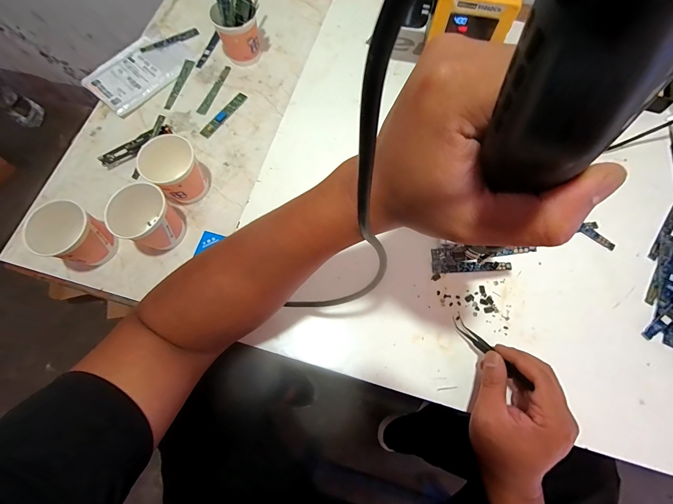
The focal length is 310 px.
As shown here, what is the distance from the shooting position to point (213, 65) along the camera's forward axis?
1.725ft

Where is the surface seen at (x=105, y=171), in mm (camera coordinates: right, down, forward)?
(-339, -119, 461)

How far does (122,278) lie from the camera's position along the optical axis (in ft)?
1.34

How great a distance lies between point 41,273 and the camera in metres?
0.41

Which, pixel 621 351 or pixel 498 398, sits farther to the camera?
pixel 621 351

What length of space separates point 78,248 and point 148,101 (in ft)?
0.87

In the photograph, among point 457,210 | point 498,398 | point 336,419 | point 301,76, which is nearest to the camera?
point 457,210

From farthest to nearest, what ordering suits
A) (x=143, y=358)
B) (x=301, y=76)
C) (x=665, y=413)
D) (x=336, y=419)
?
(x=336, y=419), (x=301, y=76), (x=665, y=413), (x=143, y=358)

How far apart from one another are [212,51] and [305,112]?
20.5 cm

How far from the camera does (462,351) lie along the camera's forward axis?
1.215 feet

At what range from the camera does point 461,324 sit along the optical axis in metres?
0.38

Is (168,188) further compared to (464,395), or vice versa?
(168,188)

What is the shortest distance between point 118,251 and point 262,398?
335 millimetres

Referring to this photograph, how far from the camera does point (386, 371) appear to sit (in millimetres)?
364

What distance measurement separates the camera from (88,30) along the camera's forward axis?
937mm

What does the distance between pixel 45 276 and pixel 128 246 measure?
0.395ft

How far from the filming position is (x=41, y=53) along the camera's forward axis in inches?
41.90

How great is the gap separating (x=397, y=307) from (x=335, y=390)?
658 millimetres

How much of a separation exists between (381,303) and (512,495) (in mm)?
215

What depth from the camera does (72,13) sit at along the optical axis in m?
0.90

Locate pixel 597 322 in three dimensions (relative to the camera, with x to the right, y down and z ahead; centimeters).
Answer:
(31.5, 8.5, 38.0)

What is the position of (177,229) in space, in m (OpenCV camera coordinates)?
(-0.208, -0.029, 0.413)

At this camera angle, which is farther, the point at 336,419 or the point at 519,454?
the point at 336,419
